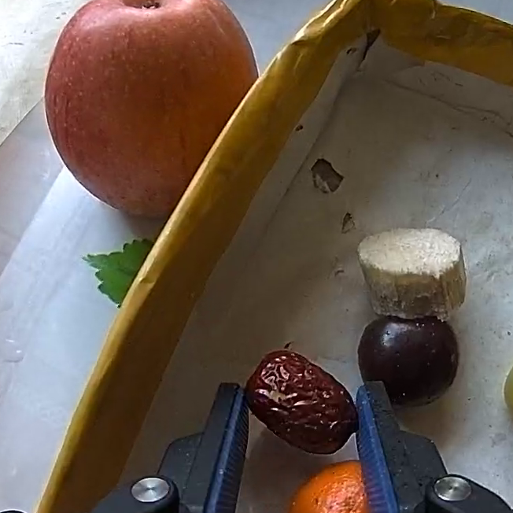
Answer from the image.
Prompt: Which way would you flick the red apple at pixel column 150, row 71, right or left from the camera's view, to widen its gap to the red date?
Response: left

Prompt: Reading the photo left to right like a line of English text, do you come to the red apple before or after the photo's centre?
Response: before

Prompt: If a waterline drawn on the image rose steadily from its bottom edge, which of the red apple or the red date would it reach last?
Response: the red apple

